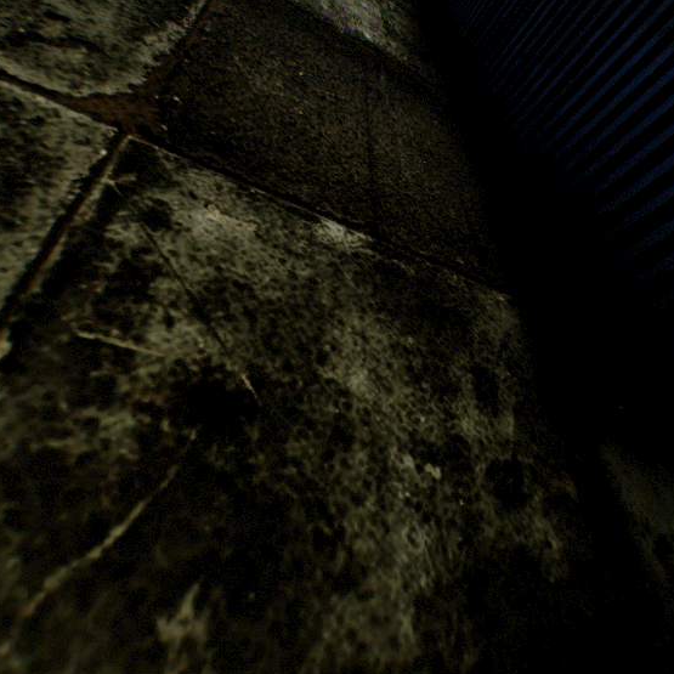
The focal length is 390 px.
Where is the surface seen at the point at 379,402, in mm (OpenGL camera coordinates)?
(282, -437, -2627)

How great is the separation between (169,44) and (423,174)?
120 inches

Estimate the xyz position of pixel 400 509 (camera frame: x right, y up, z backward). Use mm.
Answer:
(364, -998, -2296)

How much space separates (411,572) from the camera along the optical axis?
2135 millimetres

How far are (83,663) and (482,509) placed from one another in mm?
2211

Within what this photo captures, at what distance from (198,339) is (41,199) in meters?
1.22

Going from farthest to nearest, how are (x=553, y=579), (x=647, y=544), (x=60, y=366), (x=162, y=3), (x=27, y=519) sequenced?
1. (x=162, y=3)
2. (x=647, y=544)
3. (x=553, y=579)
4. (x=60, y=366)
5. (x=27, y=519)

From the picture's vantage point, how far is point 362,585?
198cm

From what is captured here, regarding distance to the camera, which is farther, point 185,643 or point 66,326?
point 66,326

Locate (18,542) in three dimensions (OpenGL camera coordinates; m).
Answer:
(-1.20, -0.77, -1.44)

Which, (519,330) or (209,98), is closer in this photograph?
(209,98)

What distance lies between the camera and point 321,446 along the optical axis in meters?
2.25

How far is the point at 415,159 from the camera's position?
496cm

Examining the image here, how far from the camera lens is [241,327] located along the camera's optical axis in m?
2.40

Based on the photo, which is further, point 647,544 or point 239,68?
point 239,68

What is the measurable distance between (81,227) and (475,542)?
3.02m

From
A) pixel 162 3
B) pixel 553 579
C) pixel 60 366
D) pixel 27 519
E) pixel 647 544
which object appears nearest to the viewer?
pixel 27 519

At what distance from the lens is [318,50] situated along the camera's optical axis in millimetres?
5320

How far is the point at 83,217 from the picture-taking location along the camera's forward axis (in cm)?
225

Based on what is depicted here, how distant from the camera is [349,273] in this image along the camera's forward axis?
316 cm

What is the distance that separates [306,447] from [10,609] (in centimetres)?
134

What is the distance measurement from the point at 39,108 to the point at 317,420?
2.77 metres

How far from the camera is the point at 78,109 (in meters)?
2.66
